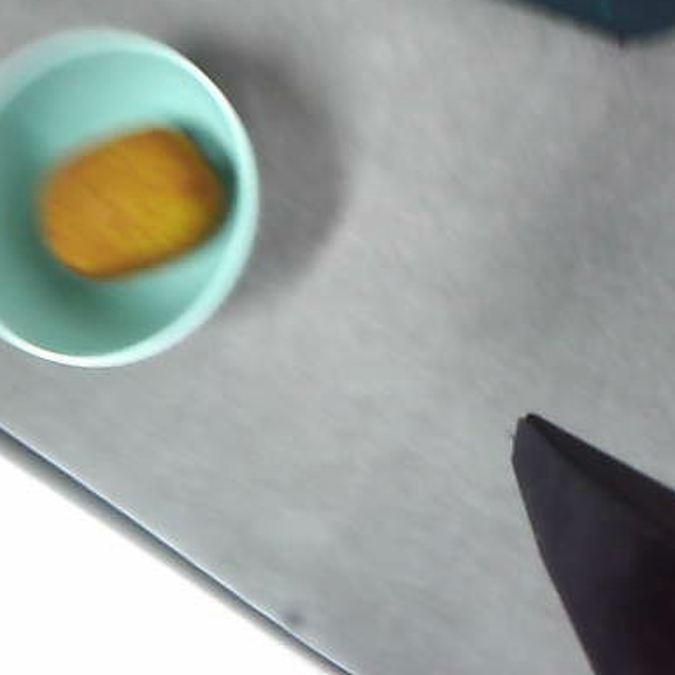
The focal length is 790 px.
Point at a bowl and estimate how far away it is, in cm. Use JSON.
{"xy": [7, 263], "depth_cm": 31.0}
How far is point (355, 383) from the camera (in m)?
0.30
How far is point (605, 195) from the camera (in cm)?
28.6
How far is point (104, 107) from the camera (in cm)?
31.8
